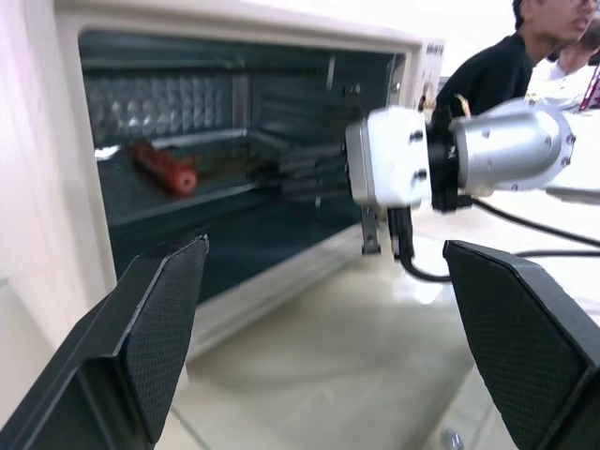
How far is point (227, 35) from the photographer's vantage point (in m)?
0.161

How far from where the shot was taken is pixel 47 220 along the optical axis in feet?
0.458

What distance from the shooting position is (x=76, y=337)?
0.061 meters

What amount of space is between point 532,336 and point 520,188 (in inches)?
7.86

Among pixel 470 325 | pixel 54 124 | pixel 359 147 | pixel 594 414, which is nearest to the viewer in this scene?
pixel 594 414

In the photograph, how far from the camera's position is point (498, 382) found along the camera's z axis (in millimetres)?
76

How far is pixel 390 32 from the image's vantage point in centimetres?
24.0

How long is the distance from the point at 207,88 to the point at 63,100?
1.314 ft

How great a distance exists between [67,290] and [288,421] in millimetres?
132

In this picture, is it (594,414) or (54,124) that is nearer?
(594,414)

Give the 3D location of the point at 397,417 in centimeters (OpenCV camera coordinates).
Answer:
(5.6, 10.9, 20.9)

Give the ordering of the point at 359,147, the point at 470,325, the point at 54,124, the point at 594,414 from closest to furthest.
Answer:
the point at 594,414 < the point at 470,325 < the point at 54,124 < the point at 359,147

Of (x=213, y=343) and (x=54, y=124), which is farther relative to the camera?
(x=213, y=343)

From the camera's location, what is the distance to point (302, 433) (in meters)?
0.197

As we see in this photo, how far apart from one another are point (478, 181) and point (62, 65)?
0.219 m

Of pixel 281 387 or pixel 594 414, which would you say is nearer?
pixel 594 414

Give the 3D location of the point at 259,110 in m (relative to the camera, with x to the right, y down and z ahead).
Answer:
(-0.056, -0.160, 0.507)

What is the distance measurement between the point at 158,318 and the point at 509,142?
222 millimetres

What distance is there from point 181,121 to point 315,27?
343 millimetres

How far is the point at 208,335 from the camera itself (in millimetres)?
244

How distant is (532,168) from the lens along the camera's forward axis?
22.2 centimetres

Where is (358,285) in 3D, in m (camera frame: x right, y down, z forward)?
(0.050, 0.050, 0.313)

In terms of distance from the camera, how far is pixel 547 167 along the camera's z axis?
222 millimetres
